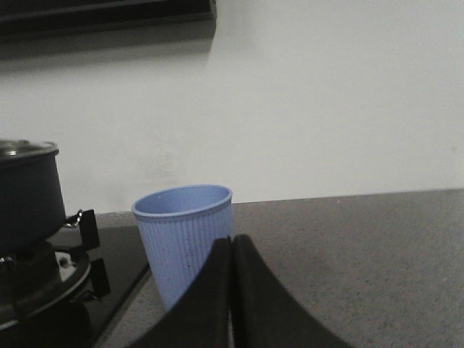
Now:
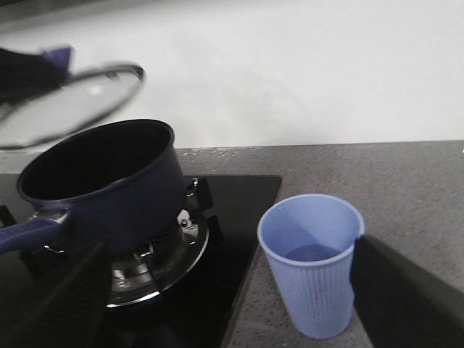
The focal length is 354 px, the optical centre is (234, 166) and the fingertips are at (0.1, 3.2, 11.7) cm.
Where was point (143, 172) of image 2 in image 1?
[15, 166]
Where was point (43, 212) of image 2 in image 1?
out of view
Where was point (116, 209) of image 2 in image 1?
out of view
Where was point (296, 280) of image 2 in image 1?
[167, 240]
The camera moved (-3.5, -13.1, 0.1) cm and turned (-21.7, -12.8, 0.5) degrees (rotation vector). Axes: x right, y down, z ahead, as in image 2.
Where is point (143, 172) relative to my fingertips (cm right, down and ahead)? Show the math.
Match in image 1: (15, 166)
Lens distortion: small
With the camera's turn undone = (15, 166) rotated by (21.7, 12.8, -0.5) degrees = (102, 34)
Disparity in y = 34 − 172 = -138 px
Pixels from centre = 34 − 166 = -132 px
Depth = (focal length × move down − pixels from centre × move ahead) ÷ disparity = (354 × (-13.1) − (-132) × 0.1) ÷ (-138) = (-4637.4 − (-13.2)) ÷ (-138) = -4624.2 ÷ (-138) = 33.5 cm
Right of the camera = (x − centre x) × depth ÷ focal length = (143 − 234) × 33.5 ÷ 354 = -8.6 cm
Down from the camera = (y − centre y) × depth ÷ focal length = (172 − 166) × 33.5 ÷ 354 = 0.6 cm
Offset = (right, down, depth) − fingertips = (-8.6, 0.6, 33.5) − (0.1, 3.2, 11.7) = (-8.7, -2.6, 21.8) cm
If I closed now, would that point be between the fingertips? no
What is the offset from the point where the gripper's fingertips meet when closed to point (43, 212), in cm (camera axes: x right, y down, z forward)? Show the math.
Match in image 1: out of view, so can't triangulate
Depth by eye ≈ 31.8 cm
Right of the camera ≈ -17.0 cm
Down from the camera ≈ 4.1 cm
Offset = (right, down, depth) − fingertips = (-17.0, 4.1, 31.8) − (0.1, 3.2, 11.7) = (-17.1, 0.9, 20.1) cm
If I closed now, would that point be between the fingertips? no
